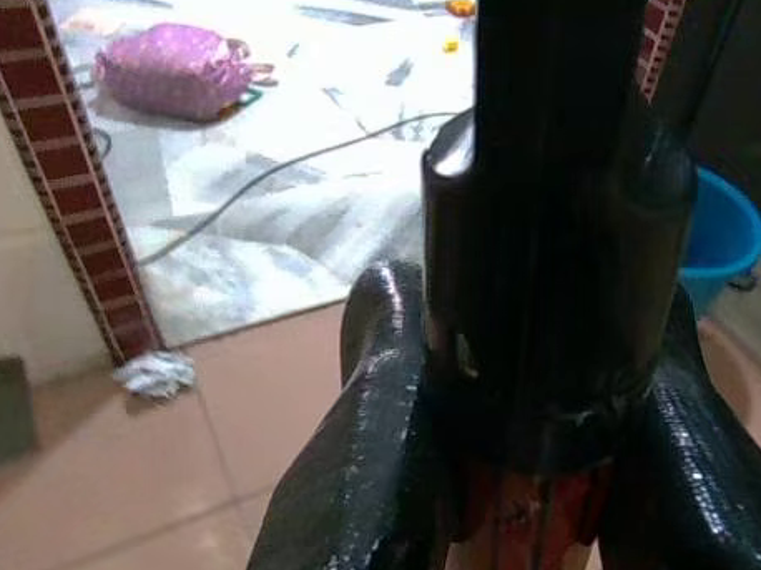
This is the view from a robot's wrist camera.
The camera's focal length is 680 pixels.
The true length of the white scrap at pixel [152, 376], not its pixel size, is 11.2 cm.
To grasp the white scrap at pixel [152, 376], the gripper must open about 7.0 cm.
